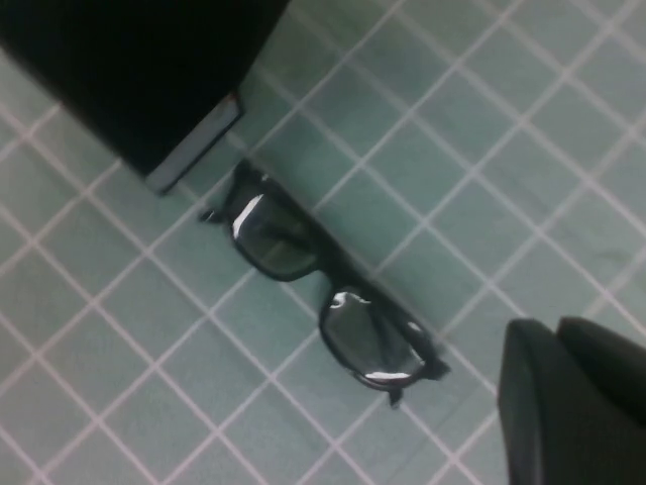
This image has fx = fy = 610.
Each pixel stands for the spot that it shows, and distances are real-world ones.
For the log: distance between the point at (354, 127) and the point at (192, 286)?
Around 5.3 inches
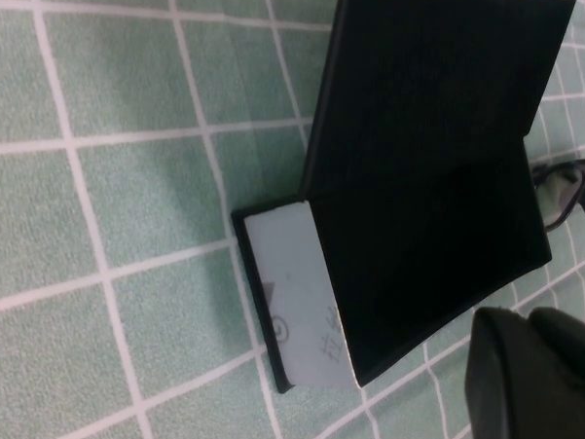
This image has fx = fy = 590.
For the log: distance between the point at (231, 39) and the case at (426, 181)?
Around 3.6 inches
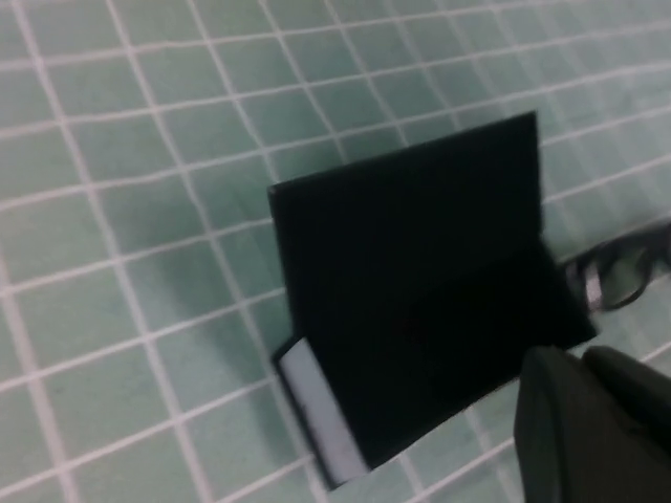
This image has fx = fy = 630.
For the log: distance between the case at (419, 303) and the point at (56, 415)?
Around 6.5 inches
